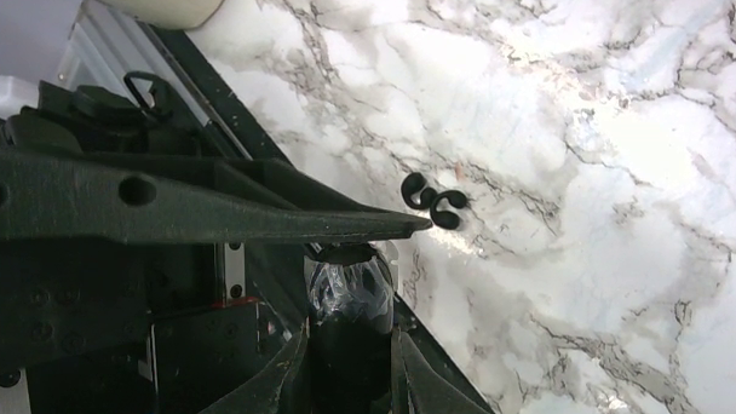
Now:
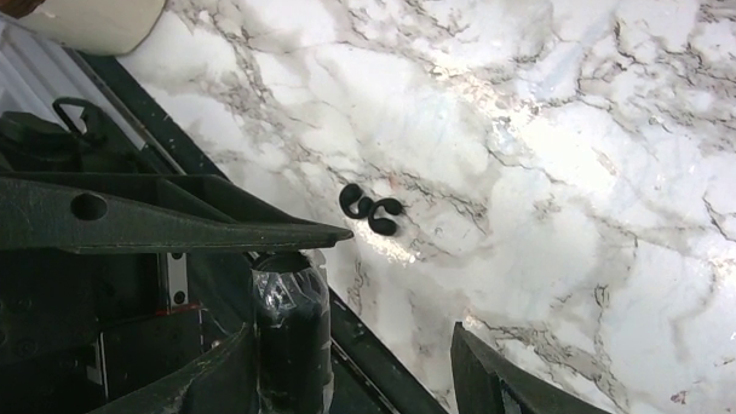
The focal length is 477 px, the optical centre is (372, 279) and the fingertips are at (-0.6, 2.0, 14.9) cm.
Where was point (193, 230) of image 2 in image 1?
[250, 218]
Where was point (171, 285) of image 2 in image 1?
[227, 276]
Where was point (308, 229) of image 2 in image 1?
[380, 218]
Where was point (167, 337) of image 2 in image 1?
[222, 332]
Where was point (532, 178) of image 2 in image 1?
[613, 178]
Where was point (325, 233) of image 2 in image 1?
[400, 221]
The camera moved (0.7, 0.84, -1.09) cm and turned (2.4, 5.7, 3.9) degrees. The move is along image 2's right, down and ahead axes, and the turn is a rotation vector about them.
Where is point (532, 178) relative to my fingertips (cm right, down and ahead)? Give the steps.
Match in image 1: (613, 178)
Lens distortion: small, but the point shifts too little to triangulate reliably
Estimated depth ~ 29.4 cm
Right of the camera = (x - centre x) * depth / focal length = (532 - 372) * 29.4 / 477 = 9.9 cm
Down from the camera = (y - centre y) * depth / focal length = (178 - 279) * 29.4 / 477 = -6.2 cm
Offset = (right, down, depth) - fingertips = (9.9, -6.2, 29.4) - (-0.6, 2.0, 14.9) = (10.5, -8.2, 14.5) cm
Between the fingers? no
